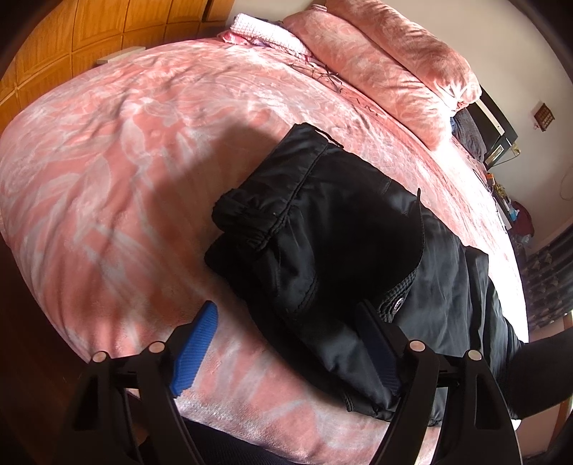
How distant is the black pants at (322,229) from the pink bed cover at (125,161)?
Just about 170 mm.

Can you tell if the pink bed cover at (125,161) is closer to the camera than the point at (291,228)?
No

Is the distance from the camera to the black pants at (322,229) greater than the distance to the point at (234,128)?
No

need distance the point at (167,213) to the point at (387,406)
Roughly 199 mm.

